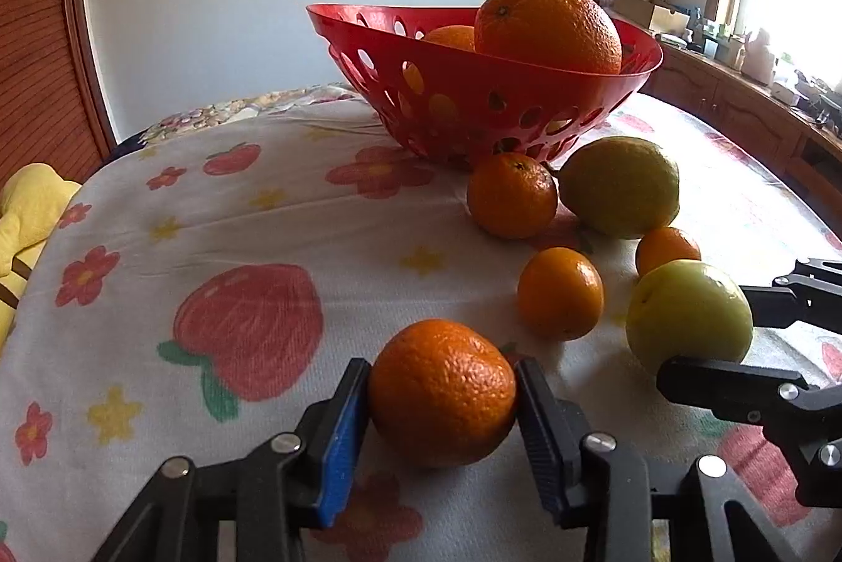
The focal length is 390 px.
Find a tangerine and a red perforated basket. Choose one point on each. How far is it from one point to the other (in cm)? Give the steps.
Tangerine: at (440, 381), depth ≈ 9.4 cm
Red perforated basket: at (478, 106), depth ≈ 17.6 cm
Difference in the image plane ≈ 10.9 cm
Depth difference = 17.6 - 9.4 = 8.2 cm
Distance = √(difference in the image plane² + depth difference²) = √(10.9² + 8.2²) = 13.6 cm
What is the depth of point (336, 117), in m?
0.309
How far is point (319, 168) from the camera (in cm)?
24.6
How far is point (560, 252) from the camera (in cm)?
14.9
